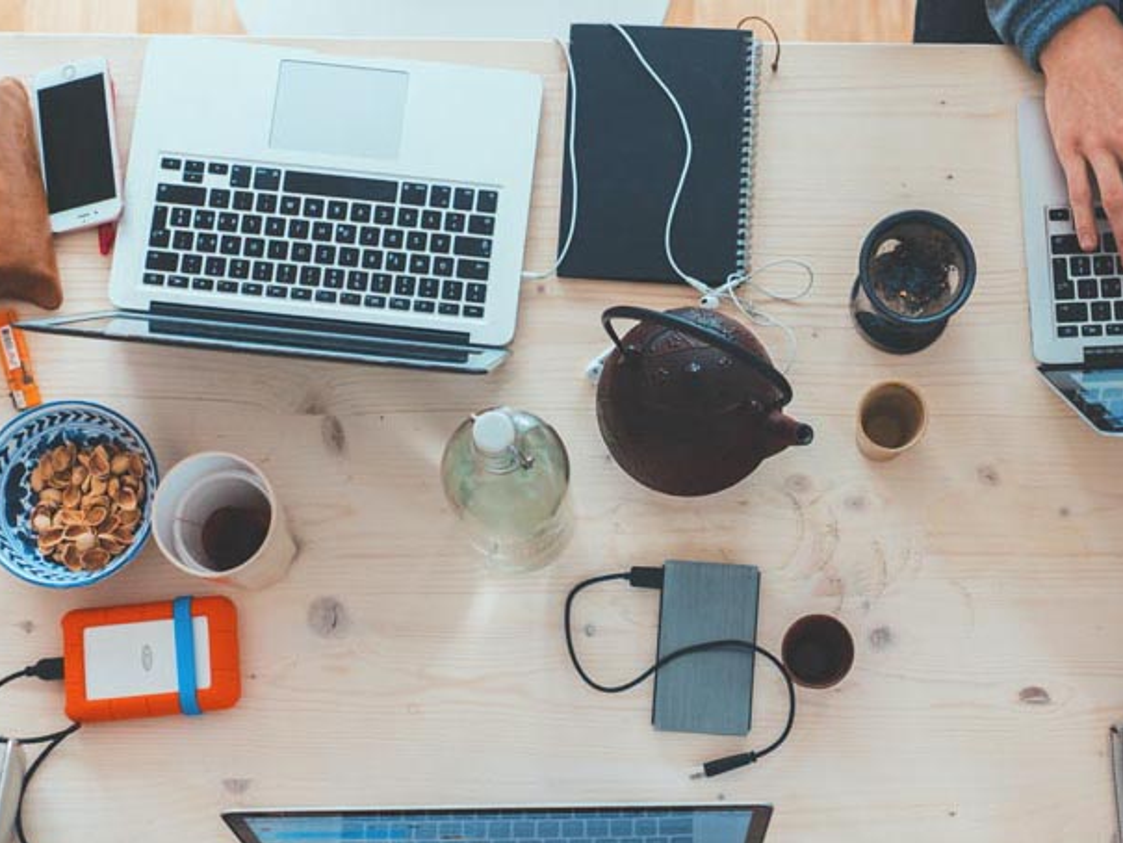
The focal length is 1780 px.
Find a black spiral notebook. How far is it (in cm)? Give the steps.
Location: (658, 153)
Edges: (645, 279), (674, 28)
Apparent span = sqrt((674 - 645)**2 + (279 - 28)**2) = 253 px
Real span ~ 20.5 cm
Distance from the camera = focal length * real span / apparent span = 1780 * 20.5 / 253 = 144.2 cm
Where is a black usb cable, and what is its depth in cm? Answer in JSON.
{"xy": [47, 749], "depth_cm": 140.8}
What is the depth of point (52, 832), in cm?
139.9
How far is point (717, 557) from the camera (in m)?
1.414
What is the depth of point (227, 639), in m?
1.399
